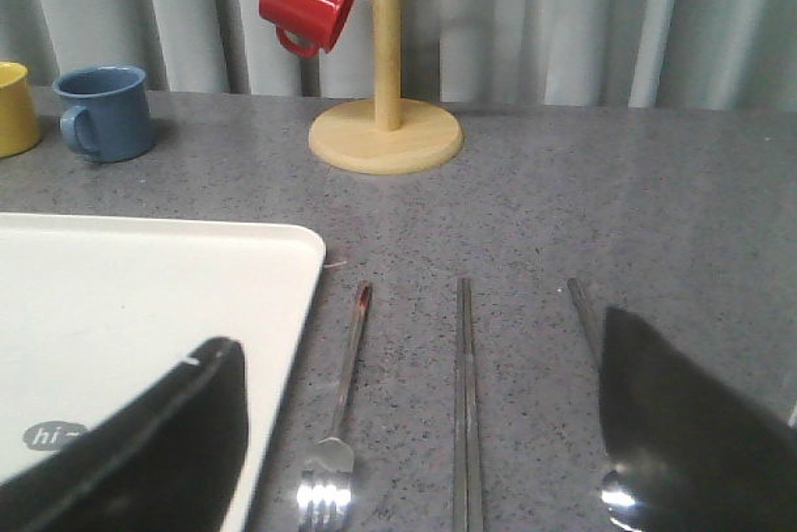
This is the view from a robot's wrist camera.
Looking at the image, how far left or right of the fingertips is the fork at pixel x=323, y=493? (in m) left: 0.047
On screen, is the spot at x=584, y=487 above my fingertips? nope
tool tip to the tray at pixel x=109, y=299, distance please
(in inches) 14.4
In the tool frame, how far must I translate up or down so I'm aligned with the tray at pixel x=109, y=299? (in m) down: 0.136
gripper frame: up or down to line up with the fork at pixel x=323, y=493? down
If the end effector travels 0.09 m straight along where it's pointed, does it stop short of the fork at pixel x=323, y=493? yep
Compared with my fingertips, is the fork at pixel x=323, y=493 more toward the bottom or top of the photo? bottom
